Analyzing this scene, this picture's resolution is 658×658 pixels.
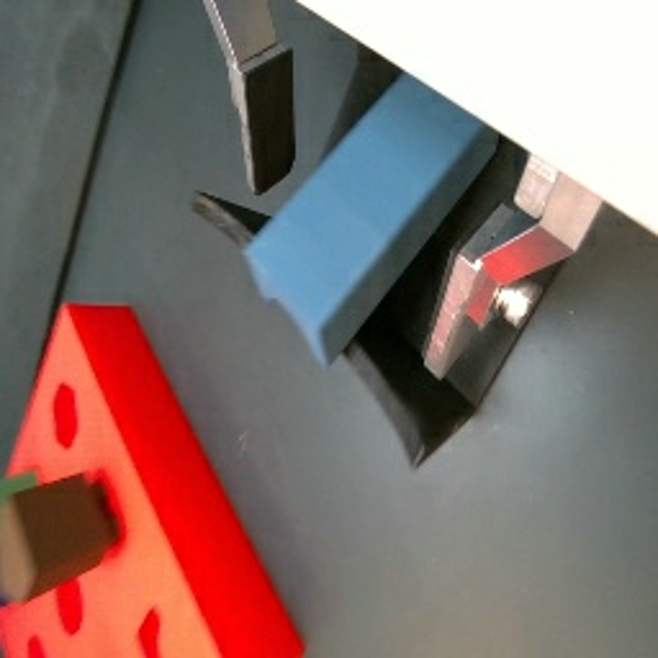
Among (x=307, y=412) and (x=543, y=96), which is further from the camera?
(x=307, y=412)

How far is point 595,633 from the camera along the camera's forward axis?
0.516 ft

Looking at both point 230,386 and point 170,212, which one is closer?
point 230,386

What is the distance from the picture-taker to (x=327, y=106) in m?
0.22

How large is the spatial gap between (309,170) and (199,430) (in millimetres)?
151

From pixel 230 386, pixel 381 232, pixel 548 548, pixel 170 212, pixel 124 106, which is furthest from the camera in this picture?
pixel 124 106

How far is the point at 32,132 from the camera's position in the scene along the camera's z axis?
1.059ft

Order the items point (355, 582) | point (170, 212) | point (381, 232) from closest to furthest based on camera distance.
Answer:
point (381, 232) < point (355, 582) < point (170, 212)

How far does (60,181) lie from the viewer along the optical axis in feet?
1.11

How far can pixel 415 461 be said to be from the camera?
0.391ft

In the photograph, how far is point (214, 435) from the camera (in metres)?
0.27

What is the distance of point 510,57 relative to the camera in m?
0.07

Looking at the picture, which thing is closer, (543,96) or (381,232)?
(543,96)

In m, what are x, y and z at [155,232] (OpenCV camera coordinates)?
(-0.125, -0.056, 0.303)

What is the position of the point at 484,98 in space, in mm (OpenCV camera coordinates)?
(29, -31, 71)

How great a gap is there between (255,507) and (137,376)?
4.30 inches

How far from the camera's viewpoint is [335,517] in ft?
0.72

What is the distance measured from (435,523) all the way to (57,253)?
357 mm

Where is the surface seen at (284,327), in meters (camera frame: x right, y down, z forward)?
(-0.022, -0.002, 0.238)

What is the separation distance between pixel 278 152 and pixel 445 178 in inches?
2.41

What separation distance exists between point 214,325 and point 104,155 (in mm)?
172

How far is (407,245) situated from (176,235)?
0.20 m

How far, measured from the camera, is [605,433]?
0.15m
